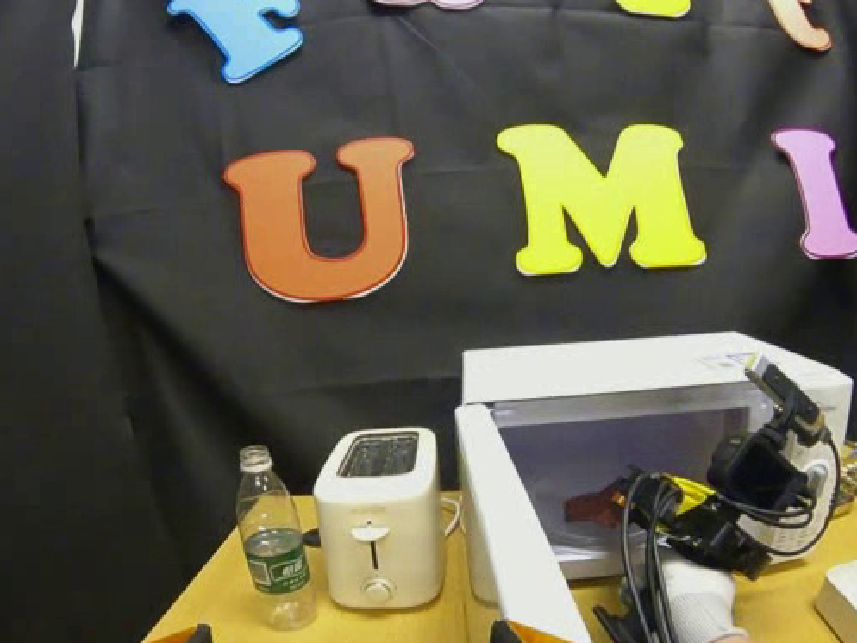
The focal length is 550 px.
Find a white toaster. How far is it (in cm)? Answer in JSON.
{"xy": [381, 554], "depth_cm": 50.7}
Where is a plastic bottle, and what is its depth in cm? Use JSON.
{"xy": [268, 511], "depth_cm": 48.8}
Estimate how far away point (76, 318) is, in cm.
77.3
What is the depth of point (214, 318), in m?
0.85
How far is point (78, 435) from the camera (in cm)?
77.4
